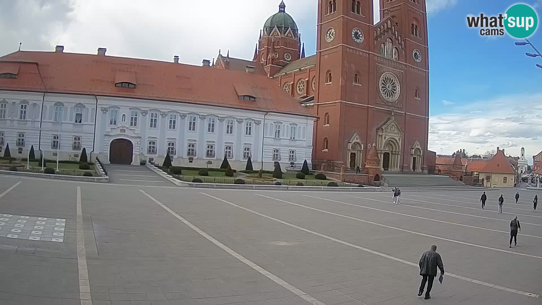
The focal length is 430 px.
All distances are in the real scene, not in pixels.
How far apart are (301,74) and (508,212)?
47.1 m

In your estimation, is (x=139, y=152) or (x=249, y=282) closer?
(x=249, y=282)

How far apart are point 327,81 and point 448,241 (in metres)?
45.2

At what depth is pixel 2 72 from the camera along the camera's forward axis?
45.4m

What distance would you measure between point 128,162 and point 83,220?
3324 cm

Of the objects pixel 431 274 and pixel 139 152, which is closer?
pixel 431 274

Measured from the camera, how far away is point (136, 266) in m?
9.89

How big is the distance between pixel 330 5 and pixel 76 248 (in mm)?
56829

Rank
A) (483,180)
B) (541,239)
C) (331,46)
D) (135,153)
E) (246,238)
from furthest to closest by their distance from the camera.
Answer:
(483,180) → (331,46) → (135,153) → (541,239) → (246,238)

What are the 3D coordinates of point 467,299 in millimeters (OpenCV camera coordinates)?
(4222, 3164, 9242)

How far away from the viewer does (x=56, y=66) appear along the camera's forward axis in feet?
159

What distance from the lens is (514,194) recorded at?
2159 inches

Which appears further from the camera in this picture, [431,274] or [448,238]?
[448,238]

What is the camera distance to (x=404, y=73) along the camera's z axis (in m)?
65.6

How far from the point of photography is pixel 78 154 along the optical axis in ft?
149

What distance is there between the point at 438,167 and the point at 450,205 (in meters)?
46.5

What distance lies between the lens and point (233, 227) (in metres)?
16.2

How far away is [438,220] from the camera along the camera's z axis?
867 inches

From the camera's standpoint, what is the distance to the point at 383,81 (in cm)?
6297

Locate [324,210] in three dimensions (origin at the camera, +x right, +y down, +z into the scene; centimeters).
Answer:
(290, 315, 2342)

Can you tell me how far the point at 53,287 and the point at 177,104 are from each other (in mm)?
42204

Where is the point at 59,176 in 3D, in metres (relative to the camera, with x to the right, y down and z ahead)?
(-14.69, 1.66, 29.88)

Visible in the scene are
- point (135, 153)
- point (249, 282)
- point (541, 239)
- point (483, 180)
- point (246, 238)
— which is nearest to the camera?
point (249, 282)
